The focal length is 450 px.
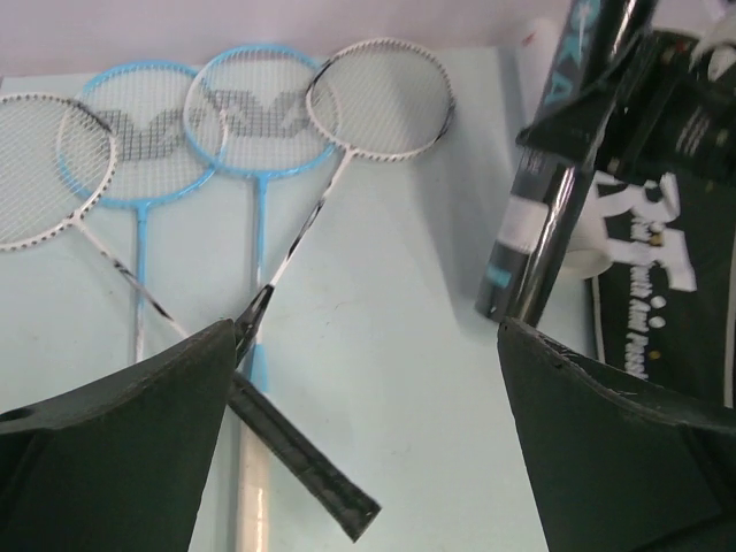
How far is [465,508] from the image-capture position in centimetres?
39.5

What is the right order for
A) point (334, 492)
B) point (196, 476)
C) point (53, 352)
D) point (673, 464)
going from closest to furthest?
point (673, 464) < point (196, 476) < point (334, 492) < point (53, 352)

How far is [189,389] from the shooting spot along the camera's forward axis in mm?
111

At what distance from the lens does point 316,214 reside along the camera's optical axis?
0.499m

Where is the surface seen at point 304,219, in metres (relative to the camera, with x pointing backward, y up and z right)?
(-0.516, 0.069, -0.078)

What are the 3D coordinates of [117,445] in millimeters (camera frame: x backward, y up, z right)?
(-81, -30, -46)

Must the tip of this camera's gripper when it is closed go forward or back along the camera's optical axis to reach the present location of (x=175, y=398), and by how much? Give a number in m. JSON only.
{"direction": "back", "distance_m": 0.045}

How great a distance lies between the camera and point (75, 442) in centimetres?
7.0

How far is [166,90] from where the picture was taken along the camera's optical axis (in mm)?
589

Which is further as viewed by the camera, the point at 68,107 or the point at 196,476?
the point at 68,107

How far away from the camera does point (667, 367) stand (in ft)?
1.453

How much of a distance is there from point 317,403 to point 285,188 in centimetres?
25.5

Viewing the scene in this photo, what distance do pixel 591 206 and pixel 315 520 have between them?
1.396ft

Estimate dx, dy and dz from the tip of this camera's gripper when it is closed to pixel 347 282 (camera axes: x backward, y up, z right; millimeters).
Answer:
(-335, 15, -24)

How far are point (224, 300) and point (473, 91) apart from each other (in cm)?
45.3

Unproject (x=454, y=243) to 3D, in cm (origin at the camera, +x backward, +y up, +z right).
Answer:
(-52.1, 4.2, 9.6)

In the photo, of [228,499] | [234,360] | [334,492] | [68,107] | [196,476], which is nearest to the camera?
[196,476]

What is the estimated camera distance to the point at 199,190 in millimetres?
521

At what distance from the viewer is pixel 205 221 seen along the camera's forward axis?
1.650 ft

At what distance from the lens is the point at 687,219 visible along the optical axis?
53.8cm

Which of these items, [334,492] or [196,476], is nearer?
[196,476]

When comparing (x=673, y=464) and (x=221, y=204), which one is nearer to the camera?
(x=673, y=464)

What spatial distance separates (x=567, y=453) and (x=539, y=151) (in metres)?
0.327

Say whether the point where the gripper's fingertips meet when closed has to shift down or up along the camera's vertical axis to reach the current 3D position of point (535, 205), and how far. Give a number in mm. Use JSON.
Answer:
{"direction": "up", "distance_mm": 81}

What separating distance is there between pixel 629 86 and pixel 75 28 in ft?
2.074

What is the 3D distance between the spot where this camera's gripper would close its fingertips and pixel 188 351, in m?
0.057

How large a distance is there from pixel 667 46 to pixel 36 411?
1.243 ft
